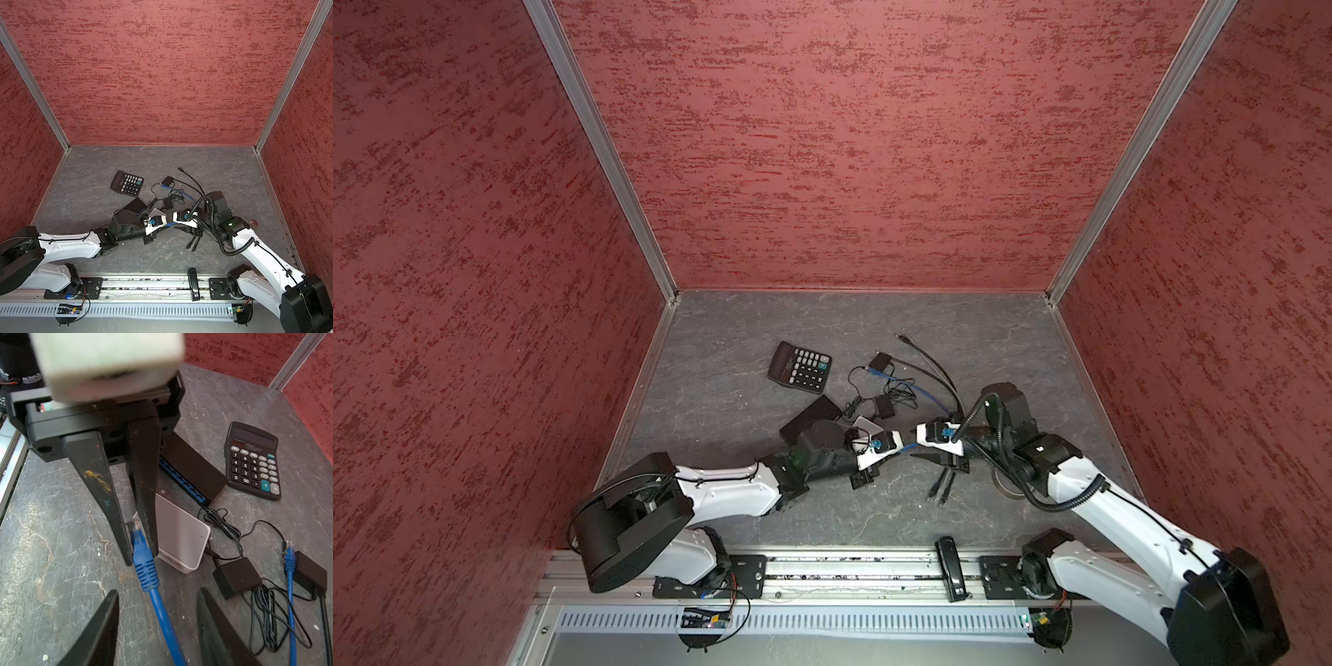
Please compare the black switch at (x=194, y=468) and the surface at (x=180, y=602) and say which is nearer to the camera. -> surface at (x=180, y=602)
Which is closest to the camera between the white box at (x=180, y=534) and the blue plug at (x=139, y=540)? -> blue plug
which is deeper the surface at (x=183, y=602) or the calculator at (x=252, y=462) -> calculator at (x=252, y=462)
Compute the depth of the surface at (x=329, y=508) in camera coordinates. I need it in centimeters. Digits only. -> 43.6
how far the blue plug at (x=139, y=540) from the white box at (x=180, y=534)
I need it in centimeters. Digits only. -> 14.2
